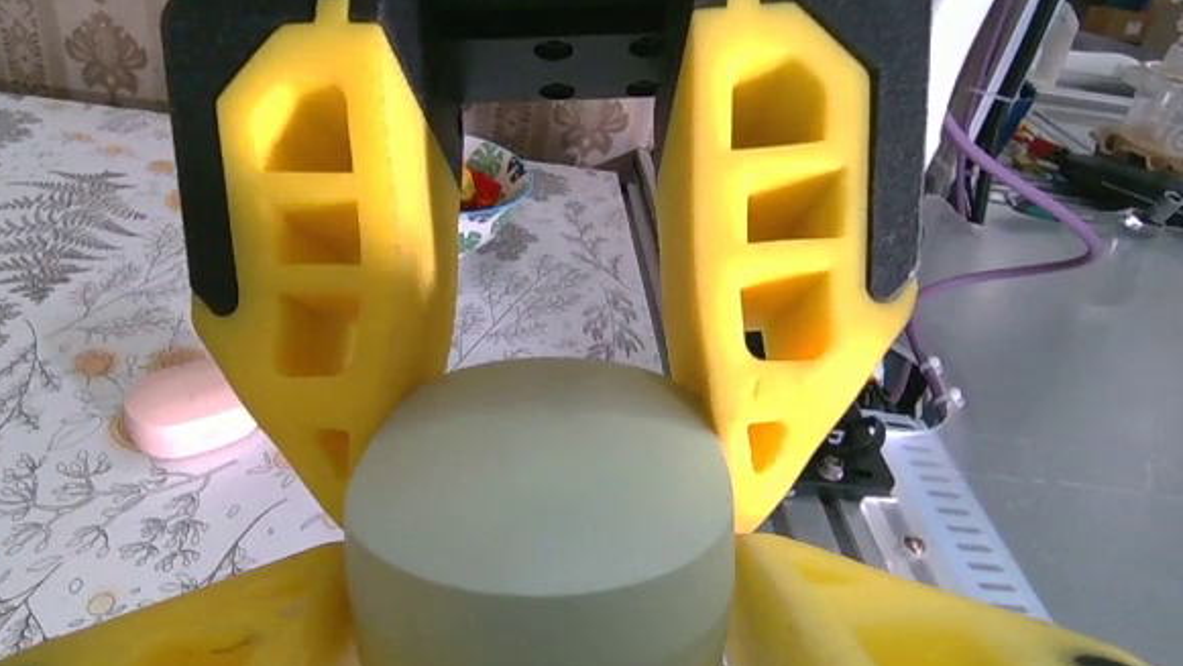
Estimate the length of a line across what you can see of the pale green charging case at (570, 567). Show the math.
Real size ≈ 3.6 cm
Opposite edges: (347, 567), (731, 567)
Size in pixels = 731 - 347 = 384 px
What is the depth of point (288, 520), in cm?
33.5
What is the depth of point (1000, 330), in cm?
55.8
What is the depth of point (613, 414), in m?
0.09
